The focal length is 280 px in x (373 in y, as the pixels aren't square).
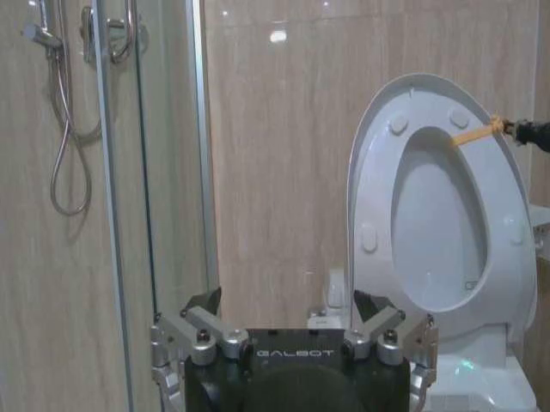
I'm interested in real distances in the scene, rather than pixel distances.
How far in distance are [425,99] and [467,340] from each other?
1.375 feet

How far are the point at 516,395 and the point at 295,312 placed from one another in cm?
58.2

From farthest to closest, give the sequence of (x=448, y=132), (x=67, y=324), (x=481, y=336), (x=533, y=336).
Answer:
(x=67, y=324), (x=533, y=336), (x=448, y=132), (x=481, y=336)

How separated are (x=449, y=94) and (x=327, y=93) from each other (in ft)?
1.22

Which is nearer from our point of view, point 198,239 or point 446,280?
point 446,280

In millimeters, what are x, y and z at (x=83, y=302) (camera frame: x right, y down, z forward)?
(-695, 250, 1006)

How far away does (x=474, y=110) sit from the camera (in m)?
0.65

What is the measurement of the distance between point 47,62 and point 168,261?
71.2 centimetres

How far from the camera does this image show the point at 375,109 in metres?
0.68

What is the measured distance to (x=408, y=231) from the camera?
0.67m

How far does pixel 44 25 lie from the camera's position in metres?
0.89

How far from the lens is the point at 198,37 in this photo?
90.6 cm

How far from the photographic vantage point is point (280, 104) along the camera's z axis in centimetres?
95.0

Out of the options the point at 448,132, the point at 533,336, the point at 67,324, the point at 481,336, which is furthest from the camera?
the point at 67,324

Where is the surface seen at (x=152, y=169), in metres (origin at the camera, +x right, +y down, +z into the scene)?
(-0.267, -0.067, 0.603)

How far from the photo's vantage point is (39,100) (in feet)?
3.20

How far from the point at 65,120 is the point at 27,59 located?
21.7 cm

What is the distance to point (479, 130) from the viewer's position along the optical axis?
24.55 inches

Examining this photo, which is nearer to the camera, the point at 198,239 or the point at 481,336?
the point at 481,336

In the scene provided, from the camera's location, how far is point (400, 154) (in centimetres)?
63.8

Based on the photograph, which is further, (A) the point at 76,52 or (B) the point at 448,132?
(A) the point at 76,52

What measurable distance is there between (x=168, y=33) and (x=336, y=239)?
69.6 cm

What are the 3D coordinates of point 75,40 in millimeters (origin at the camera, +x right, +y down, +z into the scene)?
(-679, -434, 940)
